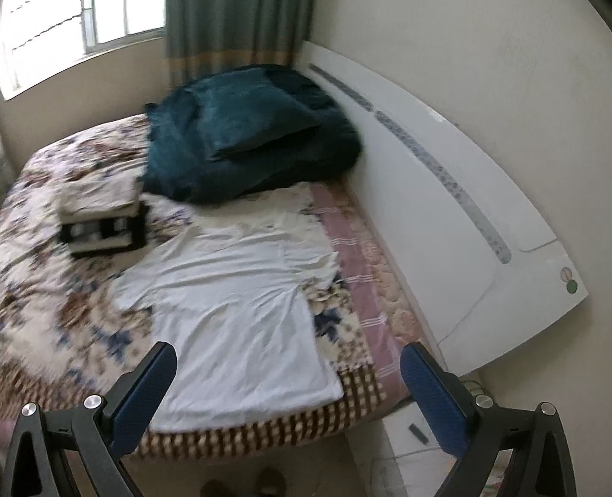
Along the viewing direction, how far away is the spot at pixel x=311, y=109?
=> 1.019 m
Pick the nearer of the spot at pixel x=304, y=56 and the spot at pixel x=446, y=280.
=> the spot at pixel x=446, y=280
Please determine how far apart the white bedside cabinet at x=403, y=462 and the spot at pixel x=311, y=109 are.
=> 1.355 m
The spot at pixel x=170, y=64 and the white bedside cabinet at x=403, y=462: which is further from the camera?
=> the spot at pixel x=170, y=64
